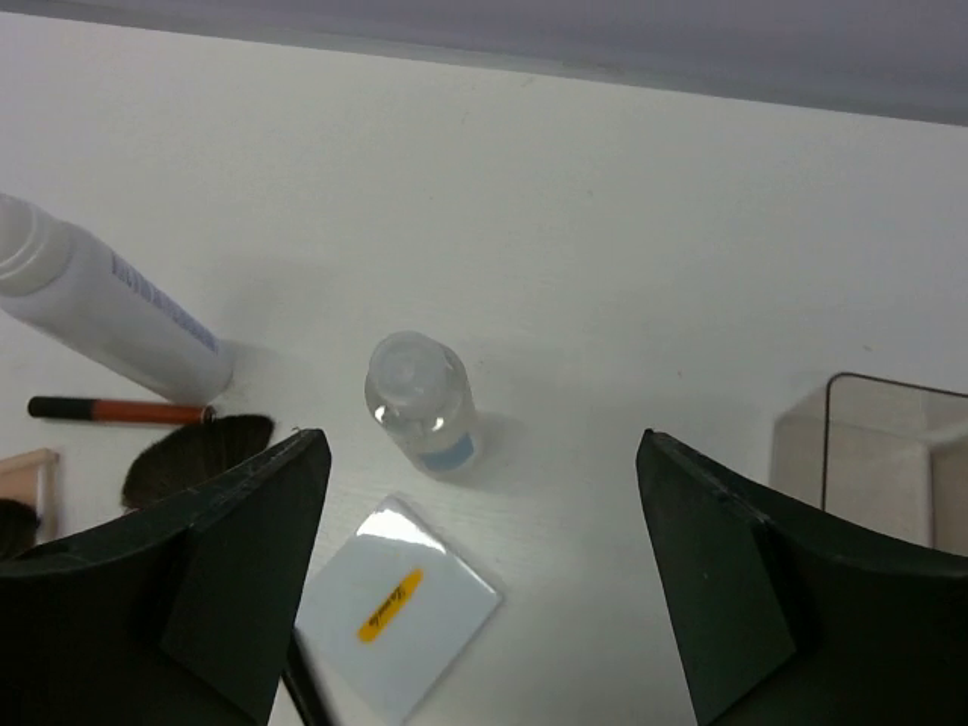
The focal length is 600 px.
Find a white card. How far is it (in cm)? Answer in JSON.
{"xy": [397, 605], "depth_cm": 28.5}
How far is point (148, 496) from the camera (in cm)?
29.8
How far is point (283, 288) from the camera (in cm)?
35.6
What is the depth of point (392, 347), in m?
0.213
